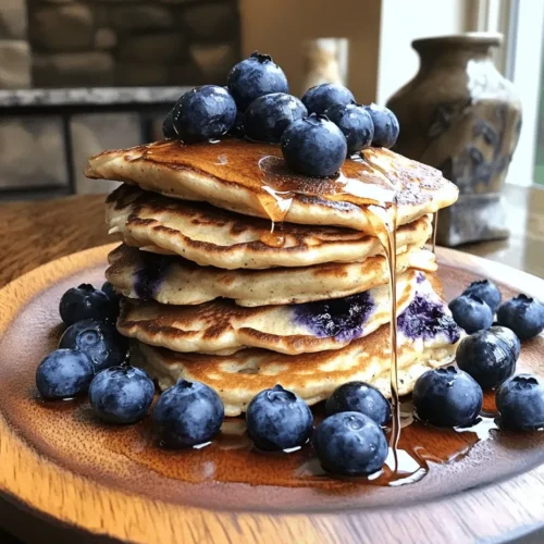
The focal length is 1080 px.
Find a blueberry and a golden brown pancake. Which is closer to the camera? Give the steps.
Blueberry: at (350, 444), depth ≈ 25.1 cm
Golden brown pancake: at (277, 185), depth ≈ 28.2 cm
Comparison: 25.1 < 28.2
Answer: blueberry
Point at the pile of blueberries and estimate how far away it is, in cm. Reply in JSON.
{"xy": [283, 118], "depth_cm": 30.1}
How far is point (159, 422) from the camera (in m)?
0.265
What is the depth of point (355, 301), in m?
0.296
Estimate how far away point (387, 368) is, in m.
0.291
